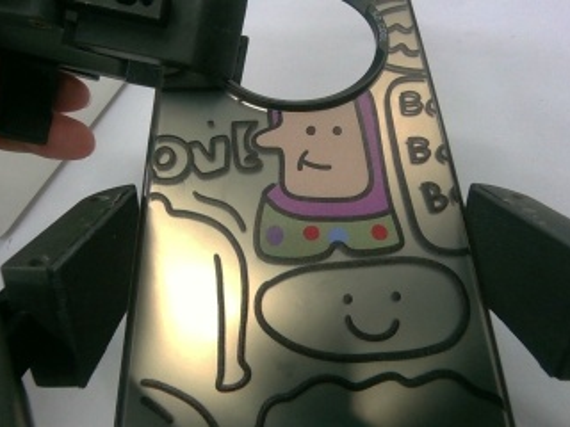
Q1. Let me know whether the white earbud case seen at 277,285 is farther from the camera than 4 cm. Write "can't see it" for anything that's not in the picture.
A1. can't see it

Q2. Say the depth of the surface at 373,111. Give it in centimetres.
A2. Depth: 9.6 cm.

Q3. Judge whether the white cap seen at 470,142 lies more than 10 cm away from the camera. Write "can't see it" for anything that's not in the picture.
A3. can't see it

